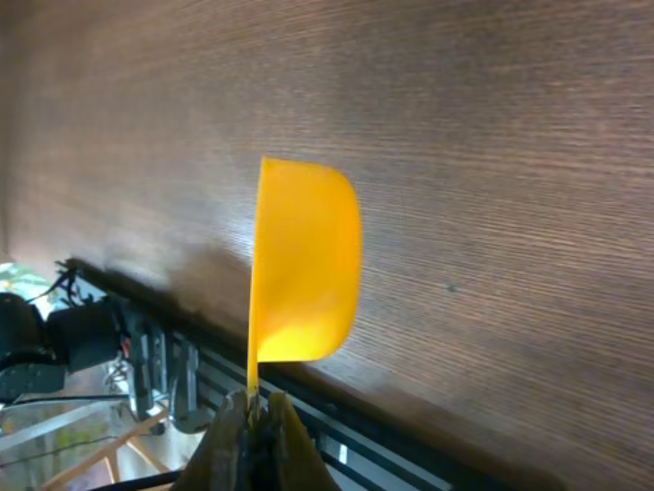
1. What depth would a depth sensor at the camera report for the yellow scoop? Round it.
The photo places the yellow scoop at a depth of 5 in.
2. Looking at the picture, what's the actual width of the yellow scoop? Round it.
The yellow scoop is approximately 1 in in width.
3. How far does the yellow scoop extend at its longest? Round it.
The longest visible dimension of the yellow scoop is 2 in.
